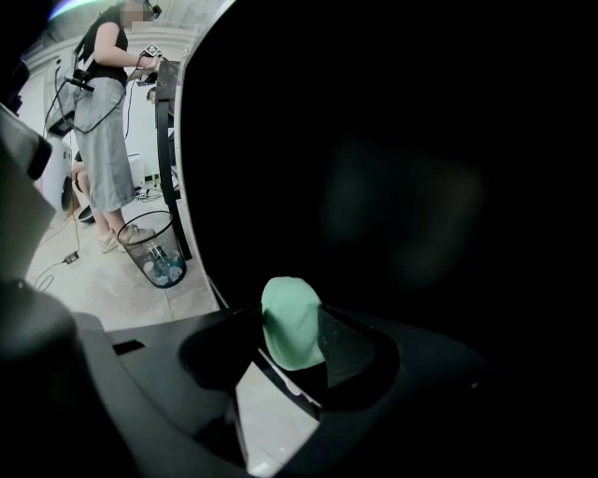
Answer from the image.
110 cm: is point (170, 278) farther than that from the camera? (yes/no) no
100 cm: is point (196, 292) farther than that from the camera? (yes/no) no
19 cm: is point (179, 296) farther than that from the camera? (yes/no) yes
